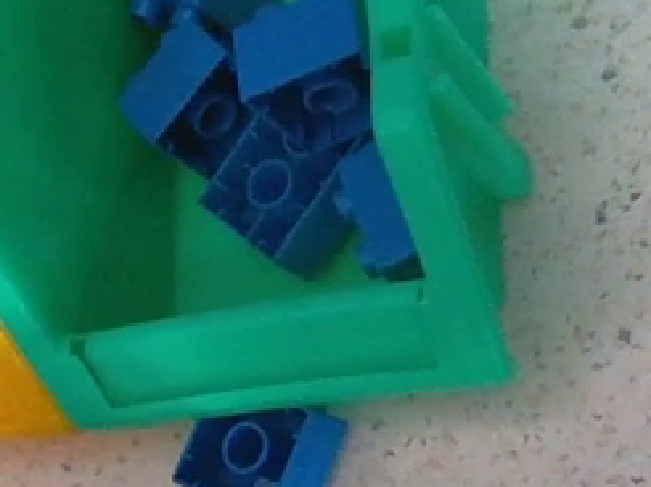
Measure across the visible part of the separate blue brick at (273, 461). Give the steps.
Physical size ~ 3.7 cm
Endpoints: (194, 430), (327, 483)
Apparent size = sqrt((327 - 194)**2 + (483 - 430)**2) = 143 px
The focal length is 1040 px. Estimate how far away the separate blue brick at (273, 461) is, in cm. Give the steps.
Depth = focal length * physical size / apparent size = 1040 * 3.7 / 143 = 26.9 cm
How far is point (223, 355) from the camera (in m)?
0.246
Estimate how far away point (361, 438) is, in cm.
27.3
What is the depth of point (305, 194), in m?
0.269
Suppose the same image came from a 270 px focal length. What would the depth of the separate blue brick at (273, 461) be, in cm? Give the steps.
Depth = focal length * physical size / apparent size = 270 * 3.7 / 143 = 7.0 cm
